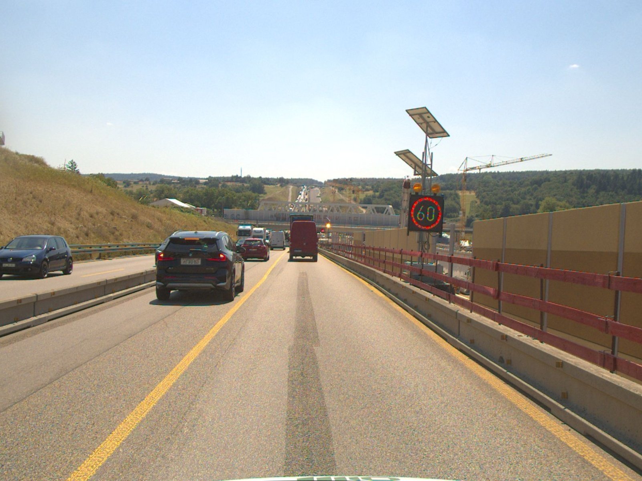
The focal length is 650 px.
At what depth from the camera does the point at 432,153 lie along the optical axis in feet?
84.0

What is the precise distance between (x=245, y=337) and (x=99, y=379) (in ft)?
10.5

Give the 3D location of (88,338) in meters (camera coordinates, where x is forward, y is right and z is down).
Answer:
(9.48, -3.41, 1.37)

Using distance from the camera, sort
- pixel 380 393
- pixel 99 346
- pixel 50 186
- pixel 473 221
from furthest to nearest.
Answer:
1. pixel 50 186
2. pixel 473 221
3. pixel 99 346
4. pixel 380 393

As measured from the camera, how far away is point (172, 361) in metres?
7.82

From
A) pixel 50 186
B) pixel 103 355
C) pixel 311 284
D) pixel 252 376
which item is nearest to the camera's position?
pixel 252 376

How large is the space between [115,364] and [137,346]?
1.26 m

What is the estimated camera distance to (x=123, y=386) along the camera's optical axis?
258 inches

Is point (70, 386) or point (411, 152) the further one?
point (411, 152)

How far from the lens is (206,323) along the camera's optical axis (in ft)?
37.0

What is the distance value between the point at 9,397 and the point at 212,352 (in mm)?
2785

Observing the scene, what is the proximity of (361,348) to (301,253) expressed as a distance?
34401 millimetres

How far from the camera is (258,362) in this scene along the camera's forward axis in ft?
25.7

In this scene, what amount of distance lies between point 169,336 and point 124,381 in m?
3.18

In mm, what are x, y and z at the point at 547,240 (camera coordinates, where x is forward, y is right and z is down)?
(22550, 7838, -6)

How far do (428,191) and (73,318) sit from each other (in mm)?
16700

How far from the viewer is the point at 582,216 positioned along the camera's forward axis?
64.9ft

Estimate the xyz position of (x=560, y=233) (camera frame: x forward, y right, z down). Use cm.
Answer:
(2142, 789, -23)

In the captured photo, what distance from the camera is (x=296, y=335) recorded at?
10.2 metres

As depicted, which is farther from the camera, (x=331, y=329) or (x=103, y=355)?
(x=331, y=329)

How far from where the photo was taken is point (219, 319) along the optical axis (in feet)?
39.1

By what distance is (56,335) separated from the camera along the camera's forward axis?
32.0 ft

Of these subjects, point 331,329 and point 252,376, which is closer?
point 252,376
